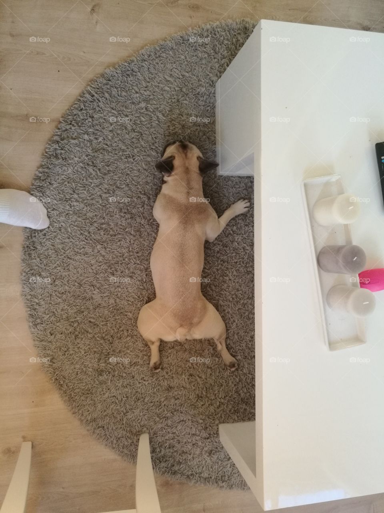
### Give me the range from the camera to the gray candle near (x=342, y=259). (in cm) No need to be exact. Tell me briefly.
About 75 cm from the camera.

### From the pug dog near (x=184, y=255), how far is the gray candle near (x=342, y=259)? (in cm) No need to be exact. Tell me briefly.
40 cm

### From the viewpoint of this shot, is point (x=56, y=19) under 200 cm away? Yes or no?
Yes

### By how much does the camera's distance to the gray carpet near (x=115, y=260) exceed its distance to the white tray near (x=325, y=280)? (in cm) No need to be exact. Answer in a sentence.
I'd say 37 cm.

